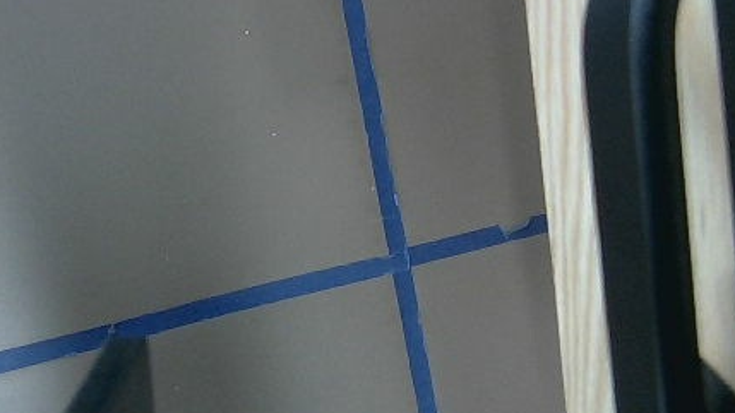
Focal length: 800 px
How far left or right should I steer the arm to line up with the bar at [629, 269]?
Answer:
right by 3 centimeters
